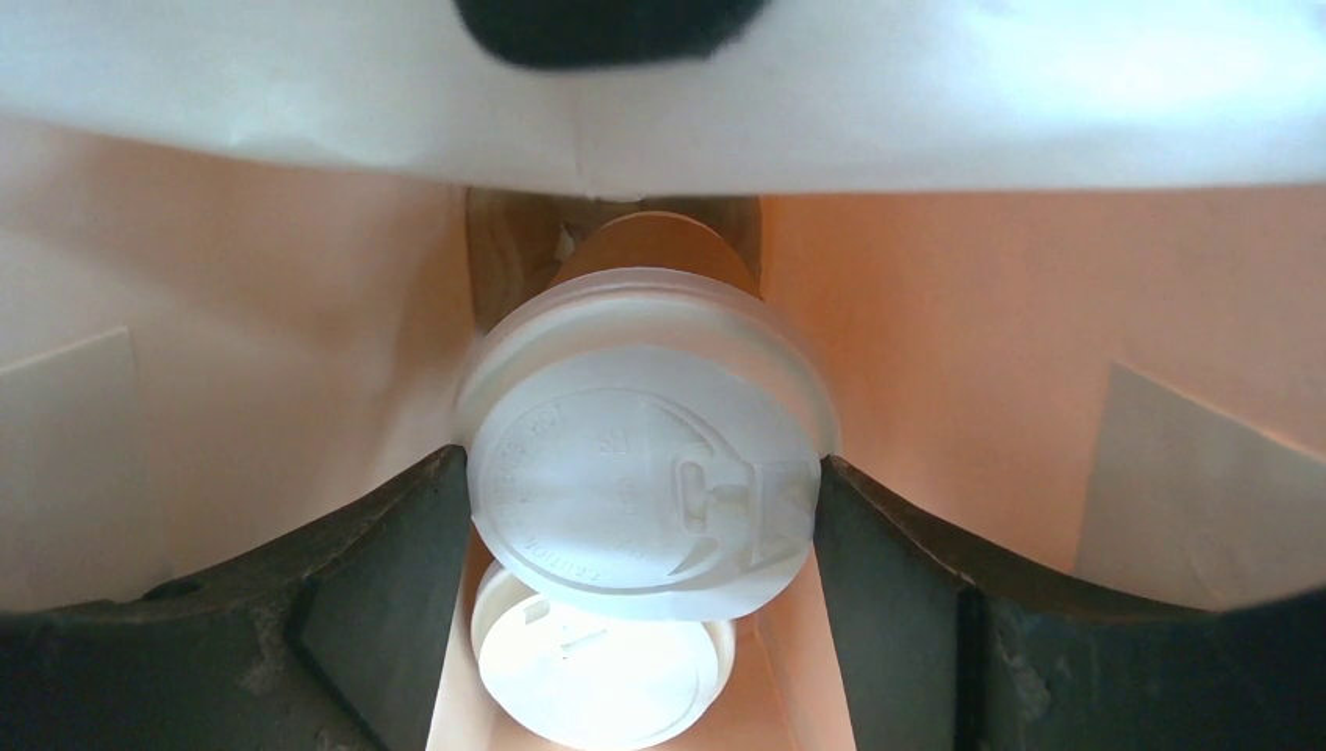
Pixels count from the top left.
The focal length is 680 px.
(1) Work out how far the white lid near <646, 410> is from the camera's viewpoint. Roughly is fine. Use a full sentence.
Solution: In this image, the depth of the white lid near <646, 410> is roughly 13 cm.
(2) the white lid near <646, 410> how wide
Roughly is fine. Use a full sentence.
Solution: The breadth of the white lid near <646, 410> is about 7 cm.
